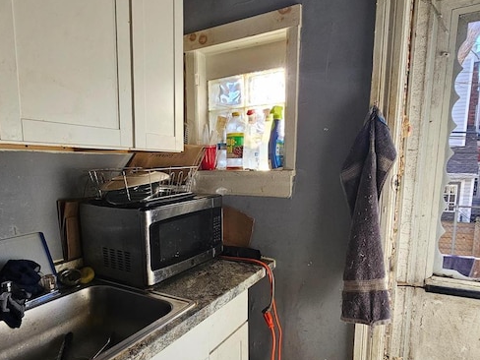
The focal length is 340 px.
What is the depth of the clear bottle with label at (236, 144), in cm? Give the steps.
Edges: (235, 111), (235, 169)
Physical size: about 28.0 cm
Size in the image = 169 - 111 = 58 px
Depth = focal length * physical size / size in the image = 340 * 28.0 / 58 = 164.1 cm
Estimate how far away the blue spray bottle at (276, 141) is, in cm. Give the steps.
Edges: (276, 105), (276, 169)
Physical size: about 28.1 cm
Size in the image = 169 - 105 = 64 px
Depth = focal length * physical size / size in the image = 340 * 28.1 / 64 = 149.3 cm
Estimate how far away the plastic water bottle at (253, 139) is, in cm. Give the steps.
Edges: (253, 108), (251, 170)
Physical size: about 29.0 cm
Size in the image = sqrt((253 - 251)^2 + (170 - 108)^2) = 62 px
Depth = focal length * physical size / size in the image = 340 * 29.0 / 62 = 159.0 cm
